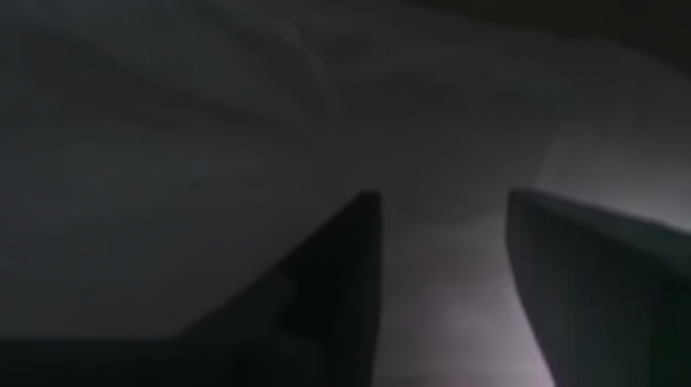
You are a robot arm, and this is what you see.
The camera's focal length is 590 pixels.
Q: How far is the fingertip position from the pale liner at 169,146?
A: about 22.7cm
